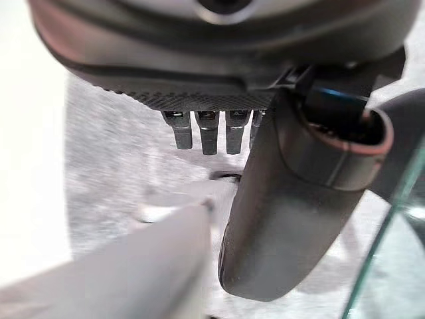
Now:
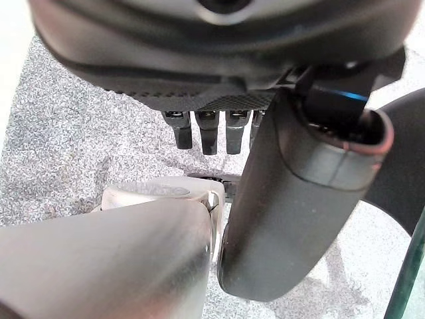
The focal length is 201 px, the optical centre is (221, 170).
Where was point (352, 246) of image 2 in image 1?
[368, 225]
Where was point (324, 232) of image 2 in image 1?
on the gripper
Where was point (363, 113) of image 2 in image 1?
on the gripper
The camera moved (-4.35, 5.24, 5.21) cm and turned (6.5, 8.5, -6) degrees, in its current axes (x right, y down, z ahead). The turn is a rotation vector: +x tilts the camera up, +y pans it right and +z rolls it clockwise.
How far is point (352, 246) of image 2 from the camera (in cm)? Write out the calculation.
Match in image 1: (368, 225)
Lens distortion: small
Corrected for the turn = (368, 225) rotated by (-6.5, -8.5, 6) degrees = (324, 257)
Parallax in x = 324 - 352 = -28 px
Pixels from centre = 324 - 221 = 103 px
Depth = (focal length * move right - pixels from centre * move ahead) / parallax = (201 * (-4.35) - 103 * 5.21) / (-28) = (-874.35 - 536.63) / (-28) = -1410.98 / (-28) = 50.4 cm
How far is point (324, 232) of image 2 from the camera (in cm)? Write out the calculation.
Match in image 1: it moves with the camera, so can't triangulate
Estimated depth: about 6.9 cm
